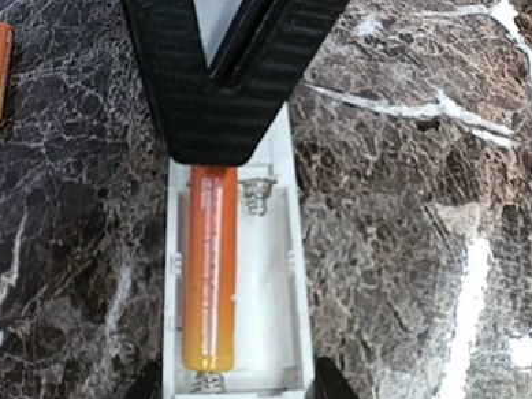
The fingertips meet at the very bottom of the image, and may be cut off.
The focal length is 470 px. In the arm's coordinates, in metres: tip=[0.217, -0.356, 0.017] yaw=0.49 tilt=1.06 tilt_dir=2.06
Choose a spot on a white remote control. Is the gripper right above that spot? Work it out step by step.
White remote control: at (268, 323)
Spot straight below the gripper: (240, 380)
Gap right in the image ~ 0.006 m
Gap up in the image ~ 0.011 m
Image right, in the arm's axes = (cos(yaw), sin(yaw)) = (cos(0.49), sin(0.49)) = (0.882, 0.471)
Image up, in the arm's axes = (-sin(yaw), cos(yaw)) = (-0.471, 0.882)
Move = gap right * image right + gap up * image up = 0.006 * (0.882, 0.471) + 0.011 * (-0.471, 0.882) = (0.000, 0.013) m
New position = tip + move = (0.217, -0.356) + (0.000, 0.013) = (0.217, -0.343) m
Length of the move = sqrt(0.000**2 + 0.013**2) = 0.013 m
Lined up (within 0.02 m)? 0.013 < 0.02, so yes
